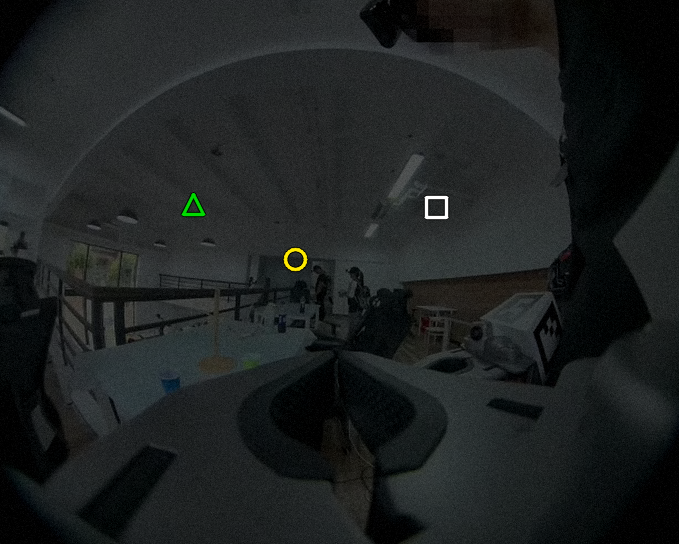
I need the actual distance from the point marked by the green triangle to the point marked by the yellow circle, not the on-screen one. 13.6 ft
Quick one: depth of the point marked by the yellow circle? 20.0 ft
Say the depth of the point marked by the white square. 12.9 ft
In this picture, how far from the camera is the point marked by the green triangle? 14.2 ft
